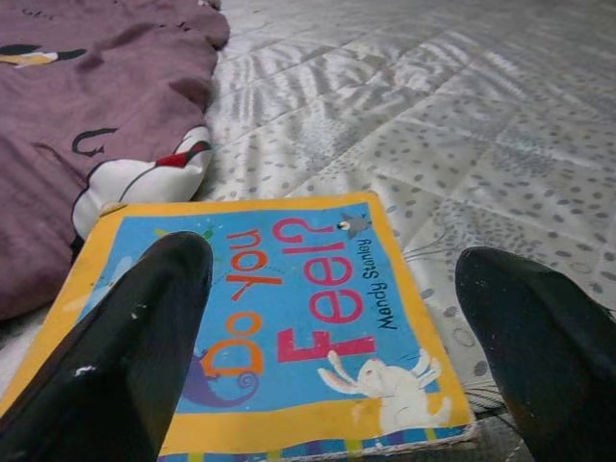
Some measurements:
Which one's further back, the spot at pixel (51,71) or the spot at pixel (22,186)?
The spot at pixel (51,71)
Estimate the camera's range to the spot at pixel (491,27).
0.650m
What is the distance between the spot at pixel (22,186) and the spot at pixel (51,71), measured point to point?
0.306m
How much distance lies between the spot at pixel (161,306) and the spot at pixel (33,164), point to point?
0.240m
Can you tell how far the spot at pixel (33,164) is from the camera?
0.249m
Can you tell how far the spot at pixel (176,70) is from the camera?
0.417m
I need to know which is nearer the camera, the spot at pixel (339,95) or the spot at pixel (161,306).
The spot at pixel (161,306)
